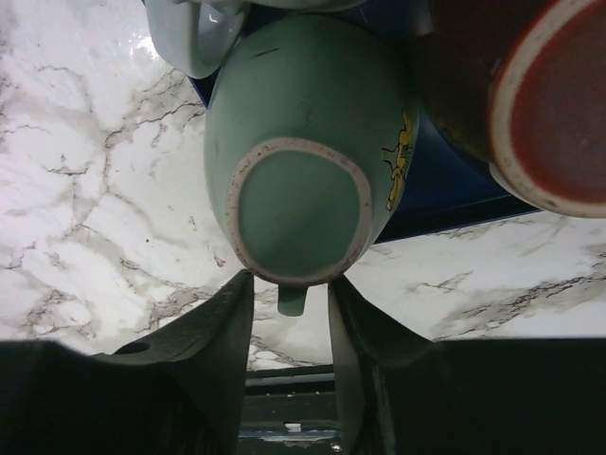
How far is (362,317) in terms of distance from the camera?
0.093m

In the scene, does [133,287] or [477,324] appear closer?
[477,324]

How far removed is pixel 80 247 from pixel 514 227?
26.0 centimetres

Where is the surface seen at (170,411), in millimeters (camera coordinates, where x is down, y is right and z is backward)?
(29, -22, -59)

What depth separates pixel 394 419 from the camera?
5.3 cm

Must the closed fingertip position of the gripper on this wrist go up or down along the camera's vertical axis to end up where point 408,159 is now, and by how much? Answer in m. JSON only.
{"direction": "up", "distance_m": 0.043}

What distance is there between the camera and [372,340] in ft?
0.256

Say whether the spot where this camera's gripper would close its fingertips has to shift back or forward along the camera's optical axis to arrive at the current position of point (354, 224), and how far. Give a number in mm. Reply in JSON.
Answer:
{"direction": "back", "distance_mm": 41}

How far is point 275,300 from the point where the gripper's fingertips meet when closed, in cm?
9.3

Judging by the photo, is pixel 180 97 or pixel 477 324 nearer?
pixel 180 97

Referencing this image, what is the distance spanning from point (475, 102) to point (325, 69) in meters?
0.049

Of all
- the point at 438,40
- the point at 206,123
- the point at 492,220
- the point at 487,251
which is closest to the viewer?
the point at 438,40

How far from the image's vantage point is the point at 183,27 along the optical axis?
99 mm

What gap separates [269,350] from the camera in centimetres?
27.3

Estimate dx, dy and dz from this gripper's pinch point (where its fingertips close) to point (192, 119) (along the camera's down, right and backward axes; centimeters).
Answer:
(-7.1, -4.6, -2.3)

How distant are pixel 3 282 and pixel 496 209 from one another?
35.6cm

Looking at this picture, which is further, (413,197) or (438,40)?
(413,197)

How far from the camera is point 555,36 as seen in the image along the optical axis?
0.053 m

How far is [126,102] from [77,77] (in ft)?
0.081

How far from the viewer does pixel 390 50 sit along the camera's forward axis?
0.409 ft

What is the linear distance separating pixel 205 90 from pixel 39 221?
168mm

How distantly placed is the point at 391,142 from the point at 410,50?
0.033 metres

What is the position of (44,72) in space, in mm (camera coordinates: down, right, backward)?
(-74, -123, -174)

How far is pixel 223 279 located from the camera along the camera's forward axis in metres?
0.235

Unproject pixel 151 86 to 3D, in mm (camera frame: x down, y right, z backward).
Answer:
(-64, -70, -167)

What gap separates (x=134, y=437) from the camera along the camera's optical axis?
54mm

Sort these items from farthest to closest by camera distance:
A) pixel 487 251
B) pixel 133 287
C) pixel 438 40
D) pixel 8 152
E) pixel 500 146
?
1. pixel 133 287
2. pixel 8 152
3. pixel 487 251
4. pixel 438 40
5. pixel 500 146
